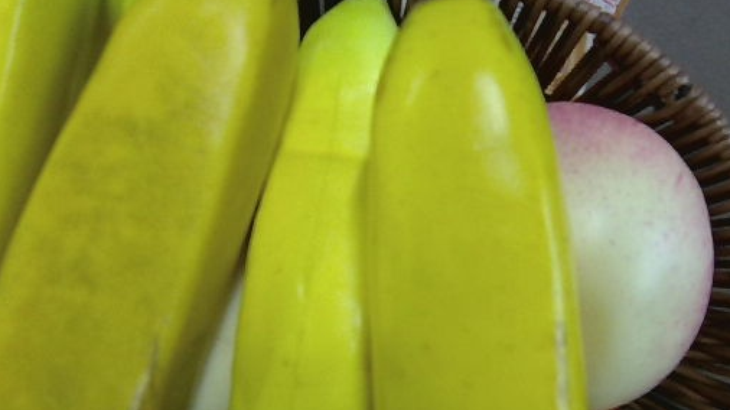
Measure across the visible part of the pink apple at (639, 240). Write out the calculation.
True span ≈ 6.6 cm
Opposite edges: (622, 115), (659, 381)
Span in pixels = sqrt((659 - 622)^2 + (381 - 115)^2) = 269 px
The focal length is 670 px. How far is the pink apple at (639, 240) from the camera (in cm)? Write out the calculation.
Depth = focal length * true span / span in pixels = 670 * 6.6 / 269 = 16.4 cm
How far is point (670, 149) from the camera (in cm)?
17.0
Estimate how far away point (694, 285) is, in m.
0.156
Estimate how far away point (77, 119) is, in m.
0.130
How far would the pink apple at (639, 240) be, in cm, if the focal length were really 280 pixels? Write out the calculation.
Depth = focal length * true span / span in pixels = 280 * 6.6 / 269 = 6.9 cm
